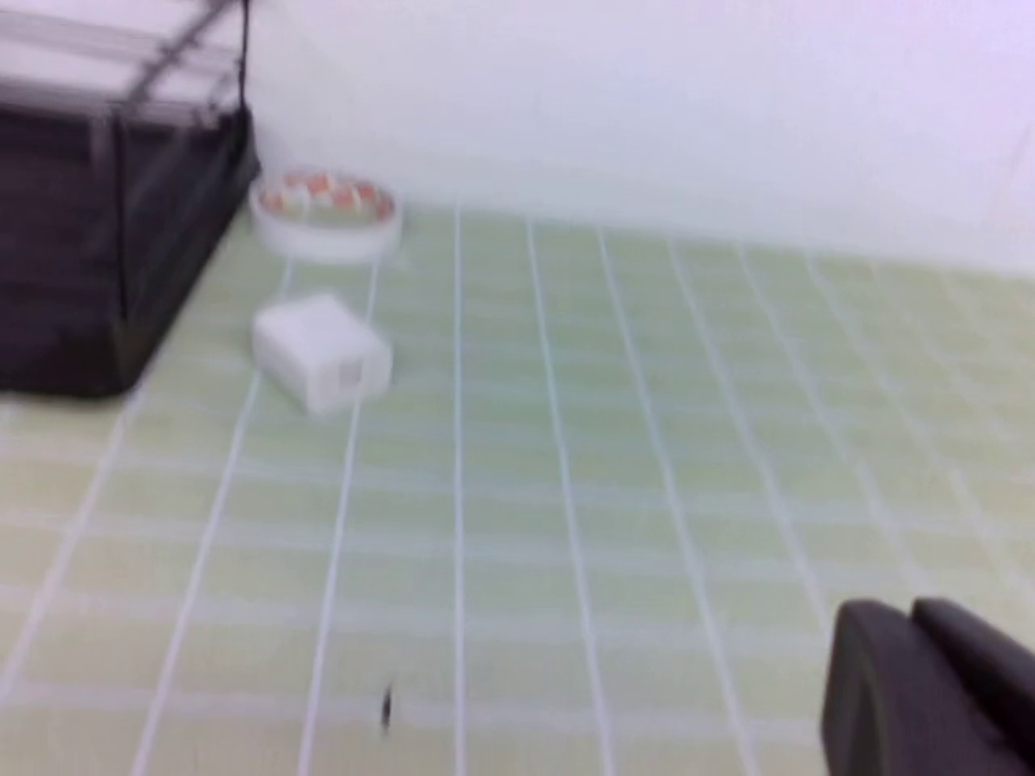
- Suppose the arm on whichever side of the frame is closer handles the rack at pixel <84, 274>. Is that the left-side arm?
= yes
- To find the rack at pixel <84, 274> in a copy of this photo rotated 180 degrees, should you look on the left or right?
= right
